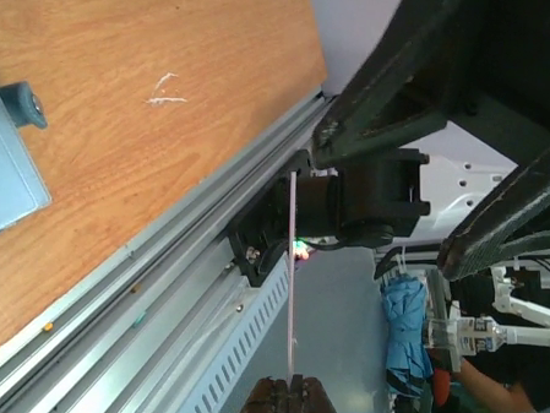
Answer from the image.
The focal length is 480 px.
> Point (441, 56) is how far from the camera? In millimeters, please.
152 mm, roughly.
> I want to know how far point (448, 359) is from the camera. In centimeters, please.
About 134.3 cm from the camera.
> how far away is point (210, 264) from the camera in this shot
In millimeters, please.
It's 399 mm away.
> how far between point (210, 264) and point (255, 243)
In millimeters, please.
Roughly 60 mm.
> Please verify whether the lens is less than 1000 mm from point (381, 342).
Yep
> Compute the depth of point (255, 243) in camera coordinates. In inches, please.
It's roughly 17.5 in from the lens.
